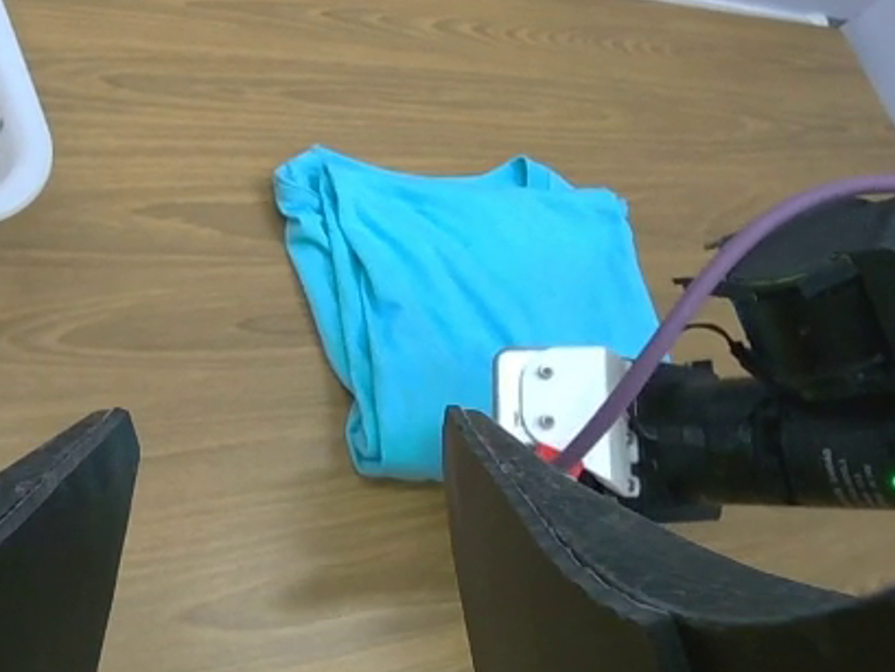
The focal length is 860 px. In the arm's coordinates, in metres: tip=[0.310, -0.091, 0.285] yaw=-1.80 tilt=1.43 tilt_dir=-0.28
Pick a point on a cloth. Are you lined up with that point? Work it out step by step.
Cloth: at (429, 274)
Going straight down, the gripper lands at: (102, 667)
Offset right in the picture ≈ 0.159 m
Offset up in the picture ≈ 0.220 m
Picture right, in the arm's axes = (cos(yaw), sin(yaw)) = (cos(-1.80), sin(-1.80)) = (-0.227, -0.974)
Picture up, in the arm's axes = (-sin(yaw), cos(yaw)) = (0.974, -0.227)
Move = offset right * picture right + offset up * picture up = 0.159 * (-0.227, -0.974) + 0.220 * (0.974, -0.227) = (0.178, -0.205) m
Goal = tip + move = (0.310, -0.091) + (0.178, -0.205) = (0.488, -0.296) m
Distance to move = sqrt(0.178^2 + (-0.205)^2) = 0.271 m
Lined up (within 0.02 m)? 0.271 >= 0.02, so no
